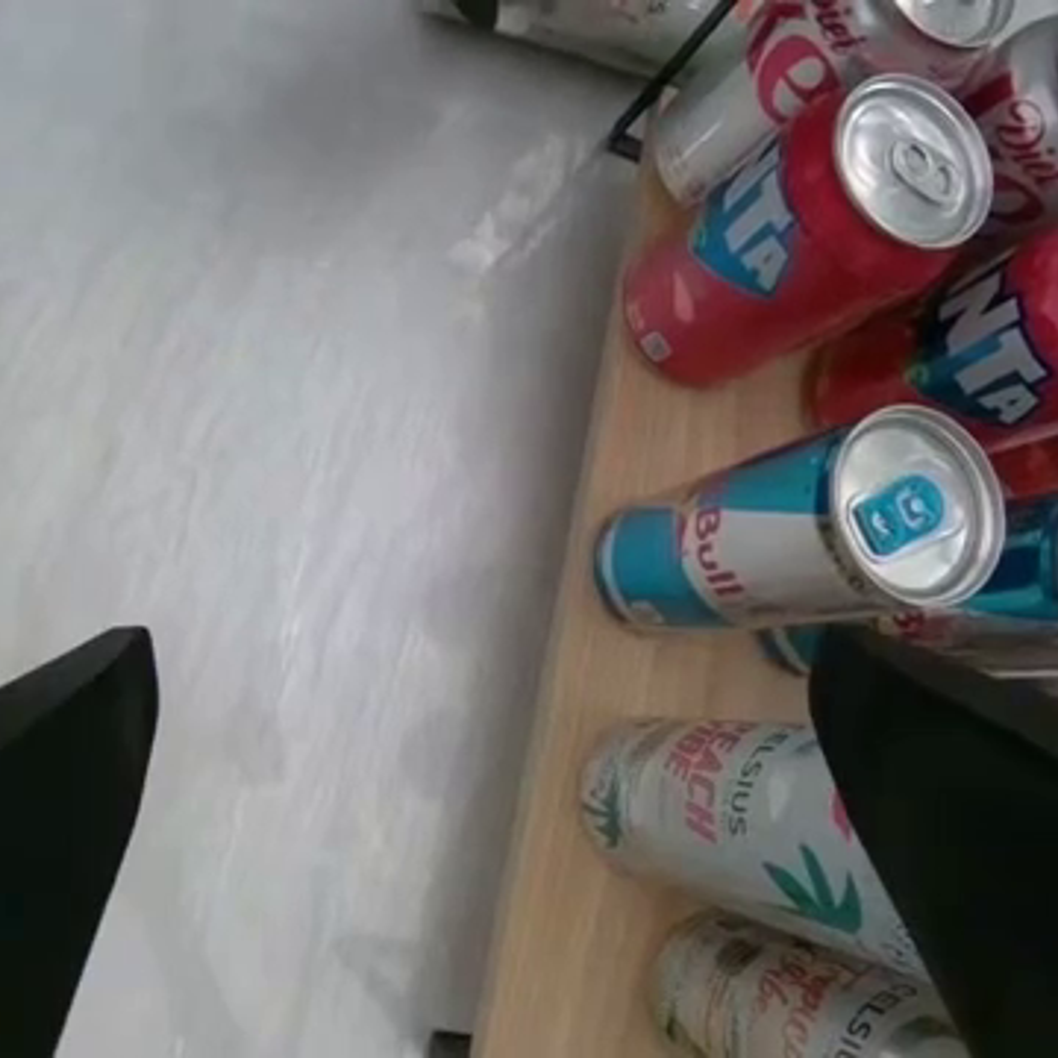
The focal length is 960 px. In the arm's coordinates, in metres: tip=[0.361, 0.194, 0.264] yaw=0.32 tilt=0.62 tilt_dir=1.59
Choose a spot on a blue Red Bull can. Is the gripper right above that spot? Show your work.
Blue Red Bull can: at (841, 530)
Going straight down, the gripper lands at: (274, 737)
Error right in the picture ≈ 0.120 m
Error up in the picture ≈ 0.048 m
Picture right, in the arm's axes = (cos(yaw), sin(yaw)) = (cos(0.32), sin(0.32)) = (0.949, 0.315)
Picture up, in the arm's axes = (-sin(yaw), cos(yaw)) = (-0.315, 0.949)
Move = error right × picture right + error up × picture up = 0.120 × (0.949, 0.315) + 0.048 × (-0.315, 0.949) = (0.099, 0.083) m
Goal = tip + move = (0.361, 0.194) + (0.099, 0.083) = (0.460, 0.277) m
Distance to move = √(0.099² + 0.083²) = 0.129 m
Lined up (within 0.02 m)? 0.129 ≥ 0.02, so no
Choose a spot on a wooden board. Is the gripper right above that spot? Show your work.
Wooden board: at (586, 915)
Going straight down, the gripper lands at: (274, 737)
Error right in the picture ≈ 0.108 m
Error up in the picture ≈ -0.060 m
Picture right, in the arm's axes = (cos(yaw), sin(yaw)) = (cos(0.32), sin(0.32)) = (0.949, 0.315)
Picture up, in the arm's axes = (-sin(yaw), cos(yaw)) = (-0.315, 0.949)
Move = error right × picture right + error up × picture up = 0.108 × (0.949, 0.315) + (-0.060) × (-0.315, 0.949) = (0.121, -0.023) m
Goal = tip + move = (0.361, 0.194) + (0.121, -0.023) = (0.482, 0.171) m
Distance to move = √(0.121² + (-0.023)²) = 0.123 m
Lined up (within 0.02 m)? 0.123 ≥ 0.02, so no
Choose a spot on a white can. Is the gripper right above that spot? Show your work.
White can: at (715, 818)
Going straight down, the gripper lands at: (274, 737)
Error right in the picture ≈ 0.110 m
Error up in the picture ≈ -0.023 m
Picture right, in the arm's axes = (cos(yaw), sin(yaw)) = (cos(0.32), sin(0.32)) = (0.949, 0.315)
Picture up, in the arm's axes = (-sin(yaw), cos(yaw)) = (-0.315, 0.949)
Move = error right × picture right + error up × picture up = 0.110 × (0.949, 0.315) + (-0.023) × (-0.315, 0.949) = (0.112, 0.013) m
Goal = tip + move = (0.361, 0.194) + (0.112, 0.013) = (0.473, 0.207) m
Distance to move = √(0.112² + 0.013²) = 0.113 m
Lined up (within 0.02 m)? 0.113 ≥ 0.02, so no
